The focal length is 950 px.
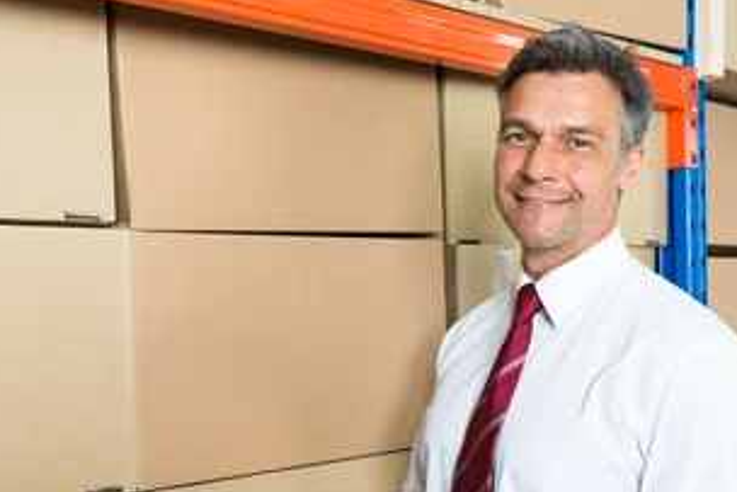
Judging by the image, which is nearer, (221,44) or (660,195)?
(221,44)

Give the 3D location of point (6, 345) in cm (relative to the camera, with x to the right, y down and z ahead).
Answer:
(-36, 10, 91)

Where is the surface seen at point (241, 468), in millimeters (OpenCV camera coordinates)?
(-151, 265, 1101)

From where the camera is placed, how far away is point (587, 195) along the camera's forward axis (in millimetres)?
1087

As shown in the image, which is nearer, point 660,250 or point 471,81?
point 471,81

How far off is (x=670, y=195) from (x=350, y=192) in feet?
2.44

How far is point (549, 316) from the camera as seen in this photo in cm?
110

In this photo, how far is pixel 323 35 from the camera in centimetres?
113

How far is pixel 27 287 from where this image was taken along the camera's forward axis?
930 millimetres

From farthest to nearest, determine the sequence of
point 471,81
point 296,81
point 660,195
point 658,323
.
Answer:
point 660,195
point 471,81
point 296,81
point 658,323

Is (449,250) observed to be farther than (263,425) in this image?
Yes

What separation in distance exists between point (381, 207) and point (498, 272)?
0.87ft

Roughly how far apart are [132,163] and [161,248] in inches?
3.8

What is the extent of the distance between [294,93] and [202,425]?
1.41ft

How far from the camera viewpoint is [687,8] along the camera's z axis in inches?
67.7

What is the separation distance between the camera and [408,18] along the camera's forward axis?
1.21 meters

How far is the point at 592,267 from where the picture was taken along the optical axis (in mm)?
1098

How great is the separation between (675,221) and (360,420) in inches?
30.7

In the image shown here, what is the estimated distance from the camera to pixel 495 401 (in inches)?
42.7

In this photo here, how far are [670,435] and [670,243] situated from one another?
857mm

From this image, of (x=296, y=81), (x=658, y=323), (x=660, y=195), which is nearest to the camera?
(x=658, y=323)

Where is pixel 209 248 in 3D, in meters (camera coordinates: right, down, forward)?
(-0.18, 0.00, 1.08)

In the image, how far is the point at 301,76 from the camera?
1213mm
